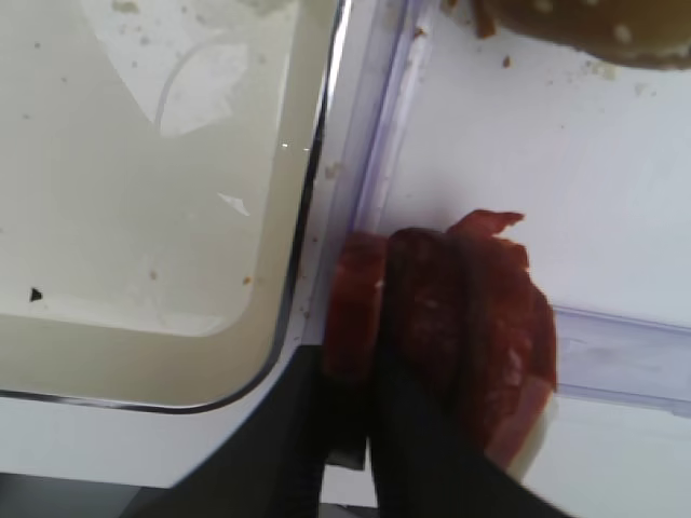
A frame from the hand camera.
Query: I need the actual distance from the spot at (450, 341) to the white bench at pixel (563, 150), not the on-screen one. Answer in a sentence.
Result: Between the spot at (450, 341) and the white bench at pixel (563, 150), the distance is 3.1 in.
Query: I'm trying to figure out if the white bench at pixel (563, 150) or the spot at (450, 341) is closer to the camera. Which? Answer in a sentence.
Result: In the comparison between the white bench at pixel (563, 150) and the spot at (450, 341), the closer to the camera is the spot at (450, 341).
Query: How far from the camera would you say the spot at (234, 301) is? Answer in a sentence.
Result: The range from the camera to the spot at (234, 301) is 6.7 in.
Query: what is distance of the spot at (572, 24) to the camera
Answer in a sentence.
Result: The depth of the spot at (572, 24) is 3.2 in.
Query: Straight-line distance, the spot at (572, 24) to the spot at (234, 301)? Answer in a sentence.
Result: The spot at (572, 24) and the spot at (234, 301) are 4.9 in apart.
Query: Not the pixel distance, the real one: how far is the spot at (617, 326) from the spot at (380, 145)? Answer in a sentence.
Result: The vector from the spot at (617, 326) to the spot at (380, 145) has a length of 4.3 in.
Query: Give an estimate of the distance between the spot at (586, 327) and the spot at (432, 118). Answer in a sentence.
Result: The actual distance between the spot at (586, 327) and the spot at (432, 118) is close to 3.7 in.
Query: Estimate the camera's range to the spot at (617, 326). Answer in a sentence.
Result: Looking through the camera, the spot at (617, 326) is about 7.4 in away.
